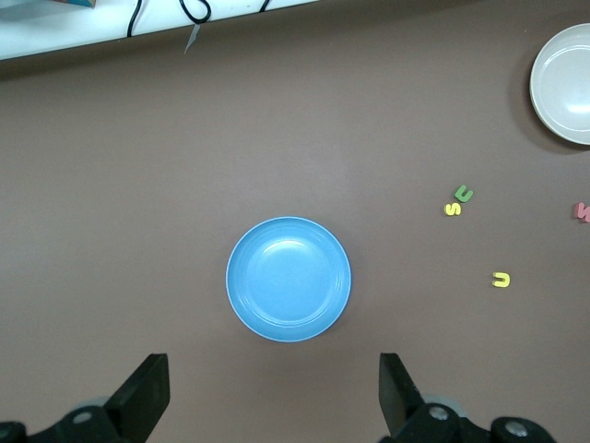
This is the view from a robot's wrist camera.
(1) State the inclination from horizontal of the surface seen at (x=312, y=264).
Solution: 1 degree
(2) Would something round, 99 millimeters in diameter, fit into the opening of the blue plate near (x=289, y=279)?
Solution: Yep
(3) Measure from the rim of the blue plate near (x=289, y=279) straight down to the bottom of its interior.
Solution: 16 millimeters
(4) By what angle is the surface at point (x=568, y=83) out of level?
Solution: 1 degree
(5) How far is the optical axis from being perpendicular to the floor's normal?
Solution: 87 degrees
